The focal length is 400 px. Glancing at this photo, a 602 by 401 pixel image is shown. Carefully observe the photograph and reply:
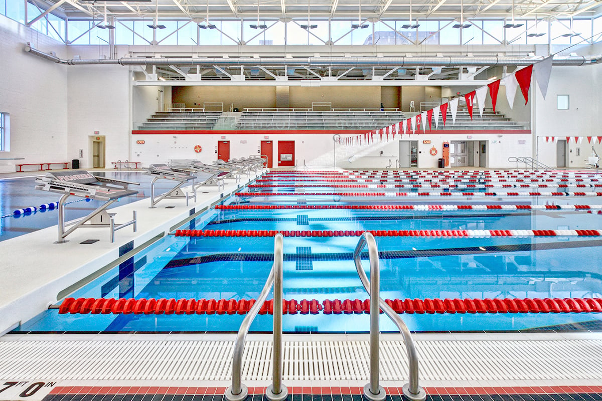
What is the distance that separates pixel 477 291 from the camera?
11.1ft

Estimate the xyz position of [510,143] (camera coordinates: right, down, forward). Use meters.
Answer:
(12.55, -3.44, 24.27)

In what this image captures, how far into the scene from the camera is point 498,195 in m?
9.85

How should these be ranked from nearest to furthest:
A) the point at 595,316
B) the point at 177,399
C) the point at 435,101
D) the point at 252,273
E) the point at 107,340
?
1. the point at 177,399
2. the point at 107,340
3. the point at 595,316
4. the point at 252,273
5. the point at 435,101

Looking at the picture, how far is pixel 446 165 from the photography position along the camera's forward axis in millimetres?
24625

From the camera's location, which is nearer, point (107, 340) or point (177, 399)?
point (177, 399)

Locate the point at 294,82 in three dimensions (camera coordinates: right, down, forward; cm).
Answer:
(-38, -668, 2300)

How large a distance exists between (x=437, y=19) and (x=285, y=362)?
25.3 m

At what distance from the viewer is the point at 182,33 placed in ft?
77.4

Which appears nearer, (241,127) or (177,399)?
(177,399)

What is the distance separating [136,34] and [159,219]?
2128 centimetres

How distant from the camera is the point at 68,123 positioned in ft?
75.7

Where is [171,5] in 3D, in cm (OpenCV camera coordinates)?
(-669, -1009, 2097)

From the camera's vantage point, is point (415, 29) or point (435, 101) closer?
point (415, 29)

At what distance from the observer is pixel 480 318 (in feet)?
9.19

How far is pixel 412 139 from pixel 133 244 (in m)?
22.2

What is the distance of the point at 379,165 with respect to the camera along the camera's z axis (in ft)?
82.0

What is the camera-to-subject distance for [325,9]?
2202cm

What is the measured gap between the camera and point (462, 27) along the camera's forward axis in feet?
63.9

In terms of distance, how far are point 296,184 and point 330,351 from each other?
11.4 meters

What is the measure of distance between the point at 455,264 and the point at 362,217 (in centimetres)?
272

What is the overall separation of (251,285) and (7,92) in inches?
774

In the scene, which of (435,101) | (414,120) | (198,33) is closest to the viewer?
(414,120)
